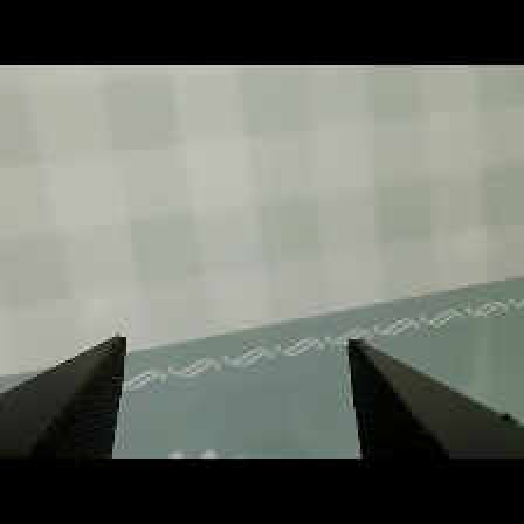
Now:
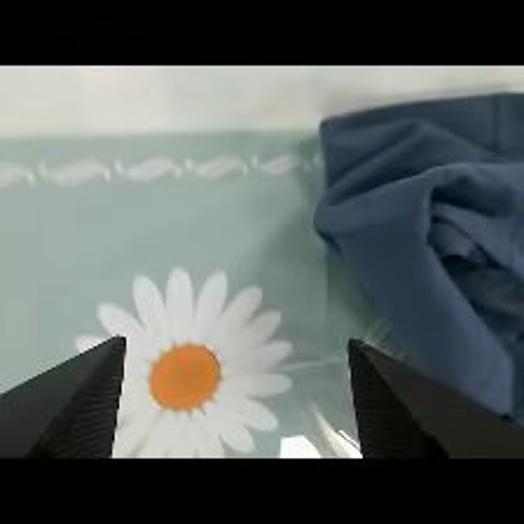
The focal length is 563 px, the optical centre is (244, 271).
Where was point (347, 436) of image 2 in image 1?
out of view
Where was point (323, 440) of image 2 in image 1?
out of view
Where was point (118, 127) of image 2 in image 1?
hidden
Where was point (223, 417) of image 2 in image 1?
out of view
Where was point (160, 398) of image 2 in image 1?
out of view
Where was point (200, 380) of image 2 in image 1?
out of view
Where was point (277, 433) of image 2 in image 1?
out of view
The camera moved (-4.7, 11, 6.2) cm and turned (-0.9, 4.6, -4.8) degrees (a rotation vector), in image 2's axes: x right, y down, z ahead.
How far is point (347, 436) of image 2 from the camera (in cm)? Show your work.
In image 1: out of view, so can't triangulate
Depth by eye: about 33.0 cm
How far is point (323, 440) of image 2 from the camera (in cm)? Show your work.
In image 1: out of view, so can't triangulate
Depth by eye: about 32.4 cm
